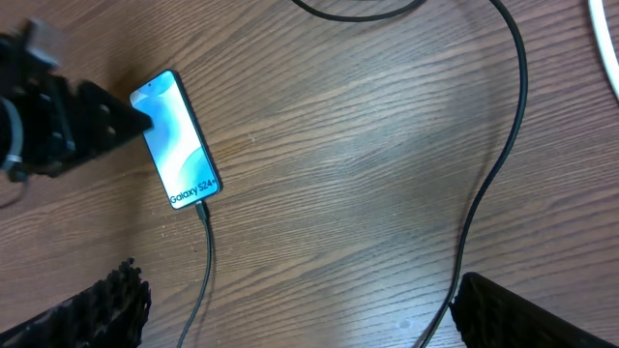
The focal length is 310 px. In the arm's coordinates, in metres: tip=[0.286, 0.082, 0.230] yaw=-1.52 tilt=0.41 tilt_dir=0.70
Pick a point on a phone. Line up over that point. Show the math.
Phone: pixel (175, 139)
Spot straight below the gripper: (366, 182)
Offset right in the picture ≈ -0.226 m
Offset up in the picture ≈ 0.042 m
Picture right, in the arm's axes = (cos(yaw), sin(yaw)) = (cos(-1.52), sin(-1.52)) = (0.051, -0.999)
Picture up, in the arm's axes = (-sin(yaw), cos(yaw)) = (0.999, 0.051)
Move = offset right · picture right + offset up · picture up = -0.226 · (0.051, -0.999) + 0.042 · (0.999, 0.051) = (0.030, 0.228) m
New position = tip + move = (0.286, 0.082) + (0.030, 0.228) = (0.316, 0.310) m
Length of the move = √(0.030² + 0.228²) = 0.230 m
Already lined up (within 0.02 m)? 0.230 ≥ 0.02, so no
